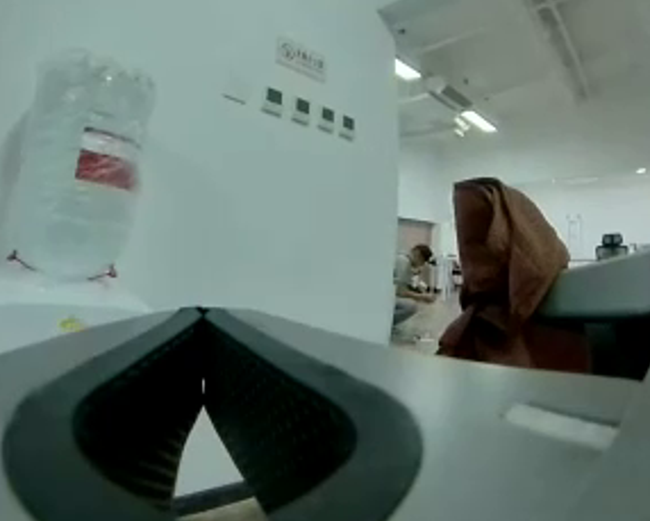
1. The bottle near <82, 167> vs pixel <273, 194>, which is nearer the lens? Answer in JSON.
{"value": "bottle near <82, 167>"}
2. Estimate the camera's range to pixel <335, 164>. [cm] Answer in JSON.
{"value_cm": 129.6}
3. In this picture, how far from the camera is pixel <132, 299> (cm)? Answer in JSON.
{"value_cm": 59.9}
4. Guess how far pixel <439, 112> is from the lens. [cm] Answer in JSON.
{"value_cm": 444.6}
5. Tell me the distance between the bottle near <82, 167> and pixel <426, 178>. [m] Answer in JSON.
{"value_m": 5.344}
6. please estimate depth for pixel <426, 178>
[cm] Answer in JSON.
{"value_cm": 533.2}
